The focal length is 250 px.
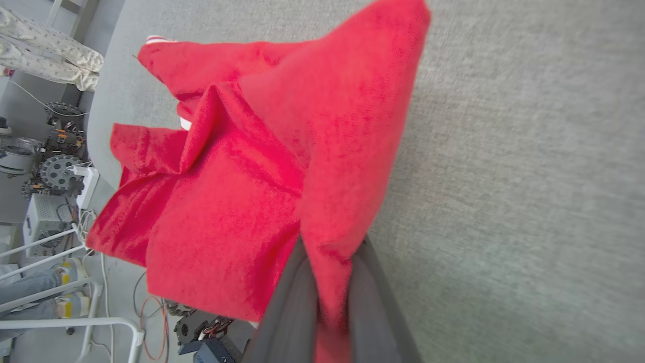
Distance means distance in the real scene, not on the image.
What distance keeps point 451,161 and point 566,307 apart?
66mm

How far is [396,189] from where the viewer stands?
119mm

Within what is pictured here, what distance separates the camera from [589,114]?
8.3 cm

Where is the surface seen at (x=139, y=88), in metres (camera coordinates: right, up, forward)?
(-0.224, 0.110, 0.297)

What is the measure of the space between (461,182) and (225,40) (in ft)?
0.674

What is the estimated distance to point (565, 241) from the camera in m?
0.085

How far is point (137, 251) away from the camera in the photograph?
164 millimetres

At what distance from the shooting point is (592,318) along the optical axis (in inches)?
3.13

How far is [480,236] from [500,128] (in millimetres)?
44

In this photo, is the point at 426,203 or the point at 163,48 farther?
the point at 163,48

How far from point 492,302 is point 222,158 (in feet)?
0.483

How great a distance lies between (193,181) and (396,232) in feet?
0.411

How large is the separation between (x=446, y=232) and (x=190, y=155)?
0.484 feet

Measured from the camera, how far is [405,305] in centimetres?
11.5

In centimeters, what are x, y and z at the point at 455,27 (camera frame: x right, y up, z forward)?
(6.0, 6.8, 10.9)

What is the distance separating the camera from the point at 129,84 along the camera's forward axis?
31.7 cm

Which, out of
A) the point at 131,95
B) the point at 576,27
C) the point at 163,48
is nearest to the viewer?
the point at 576,27

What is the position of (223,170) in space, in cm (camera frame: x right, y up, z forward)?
(-5.6, 0.5, 14.1)

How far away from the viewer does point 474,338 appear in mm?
99

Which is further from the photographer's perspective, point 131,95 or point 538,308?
point 131,95

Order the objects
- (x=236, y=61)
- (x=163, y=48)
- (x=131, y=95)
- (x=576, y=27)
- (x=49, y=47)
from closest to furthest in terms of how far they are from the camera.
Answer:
1. (x=576, y=27)
2. (x=236, y=61)
3. (x=163, y=48)
4. (x=131, y=95)
5. (x=49, y=47)

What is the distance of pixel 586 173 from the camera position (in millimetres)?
83

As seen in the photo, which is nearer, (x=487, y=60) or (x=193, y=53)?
(x=487, y=60)
